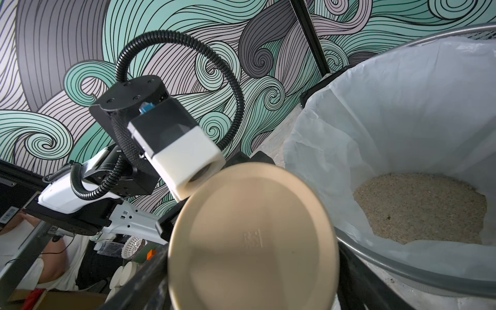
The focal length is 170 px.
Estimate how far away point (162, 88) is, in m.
0.162
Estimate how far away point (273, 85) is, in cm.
77.1
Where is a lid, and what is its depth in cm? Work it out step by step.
Position in the image: (254, 244)
Edge pixels: (171, 236), (335, 236)
Size in the image = 335 - 171 = 164 px
True size ≈ 7.5 cm
Distance = focal length · true size / size in the image = 170 · 7.5 / 164 = 7.8 cm
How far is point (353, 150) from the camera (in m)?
0.303
